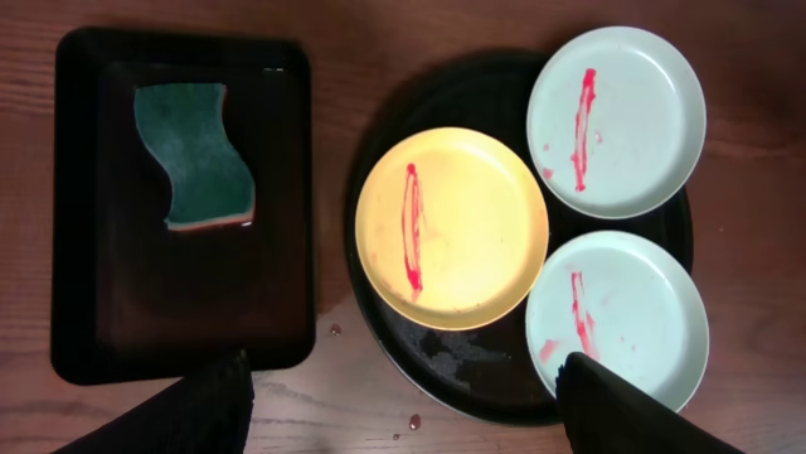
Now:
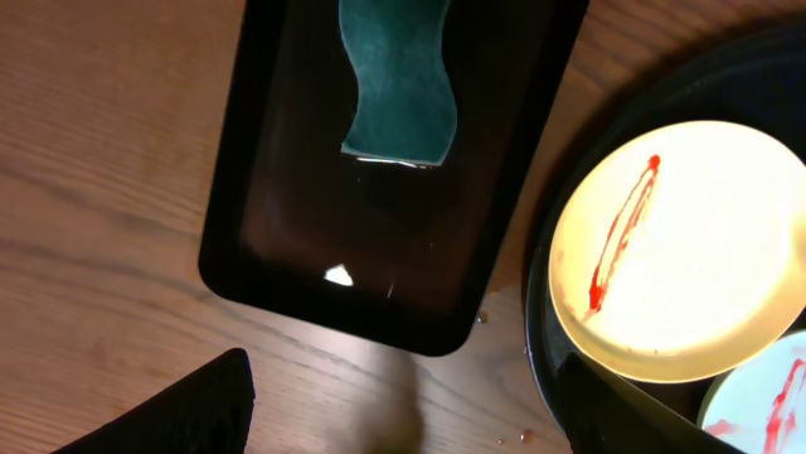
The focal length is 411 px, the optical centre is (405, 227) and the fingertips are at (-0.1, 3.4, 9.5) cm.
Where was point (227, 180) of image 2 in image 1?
[69, 284]
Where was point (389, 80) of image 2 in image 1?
[190, 165]
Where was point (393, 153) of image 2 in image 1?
[209, 216]
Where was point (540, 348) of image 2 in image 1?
[393, 341]
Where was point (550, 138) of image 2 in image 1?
[335, 176]
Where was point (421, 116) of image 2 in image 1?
[223, 184]
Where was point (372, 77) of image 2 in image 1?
[177, 167]
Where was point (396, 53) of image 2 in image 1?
[188, 145]
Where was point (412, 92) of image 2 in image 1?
[210, 169]
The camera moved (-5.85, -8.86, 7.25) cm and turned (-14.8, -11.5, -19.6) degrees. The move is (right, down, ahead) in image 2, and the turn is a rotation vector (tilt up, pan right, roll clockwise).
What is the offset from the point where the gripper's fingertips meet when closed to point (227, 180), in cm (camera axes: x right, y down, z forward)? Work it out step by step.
Same point in image 1: (69, 284)
Lens distortion: small
Without the rotation = (69, 284) rotated by (14.8, 11.5, 19.6) degrees = (198, 87)
Shift in y = 87 - 180 = -93 px
Pixels from centre = 87 - 227 = -140 px
Depth = (focal length * move down - pixels from centre * move ahead) / shift = (411 * (-8.86) - (-140) * 7.25) / (-93) = (-3641.46 - (-1015)) / (-93) = -2626.46 / (-93) = 28.2 cm
Right of the camera = (x - centre x) * depth / focal length = (227 - 405) * 28.2 / 411 = -12.2 cm
Down from the camera = (y - centre y) * depth / focal length = (180 - 227) * 28.2 / 411 = -3.2 cm
From the fingertips = (right, down, depth) - fingertips = (-12.2, -3.2, 28.2) - (-0.1, 3.4, 9.5) = (-12.1, -6.6, 18.7) cm
Between the fingers? no
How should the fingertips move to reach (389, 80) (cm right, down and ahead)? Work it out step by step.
Same point in image 1: (190, 165)
Lens distortion: small
Without the rotation = (190, 165) rotated by (14.8, 11.5, 19.6) degrees = (321, 2)
Shift in y = 2 - 80 = -78 px
Pixels from centre = 2 - 227 = -225 px
Depth = (focal length * move down - pixels from centre * move ahead) / shift = (411 * (-8.86) - (-225) * 7.25) / (-78) = (-3641.46 - (-1631.25)) / (-78) = -2010.21 / (-78) = 25.8 cm
Right of the camera = (x - centre x) * depth / focal length = (389 - 405) * 25.8 / 411 = -1.0 cm
Down from the camera = (y - centre y) * depth / focal length = (80 - 227) * 25.8 / 411 = -9.2 cm
From the fingertips = (right, down, depth) - fingertips = (-1.0, -9.2, 25.8) - (-0.1, 3.4, 9.5) = (-0.9, -12.6, 16.3) cm
Between the fingers? no
